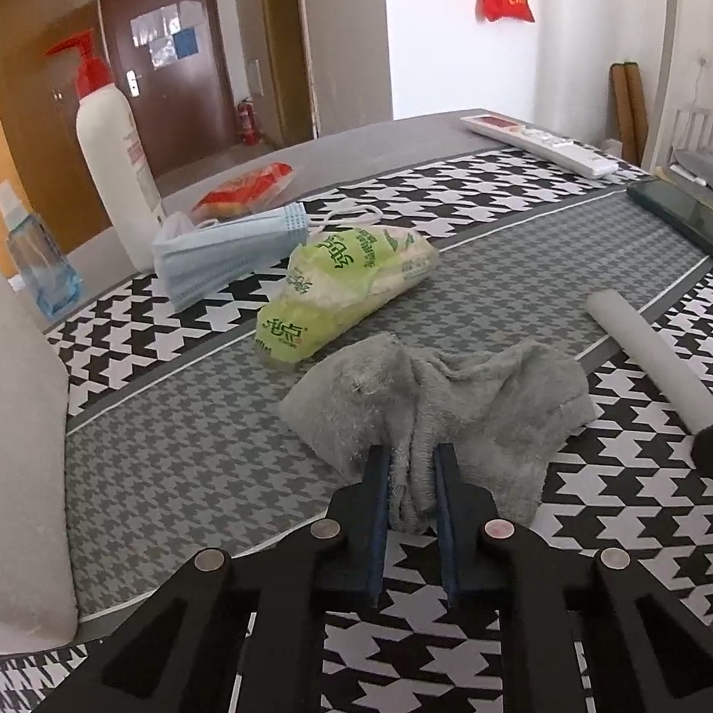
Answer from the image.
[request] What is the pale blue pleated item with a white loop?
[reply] It is a disposable face mask.
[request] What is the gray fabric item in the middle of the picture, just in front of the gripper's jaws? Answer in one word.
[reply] Cloth
[request] the depth at the item at x=438, y=410, in centimeters?
[reply] 12.4 centimeters.
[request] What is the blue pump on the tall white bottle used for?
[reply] The pump on the tall white bottle is red, not blue, and it is for dispensing what's inside.
[request] Edge to edge, how wide is the green tissue pack at x=346, y=293, in centimeters?
[reply] 4.1 centimeters.
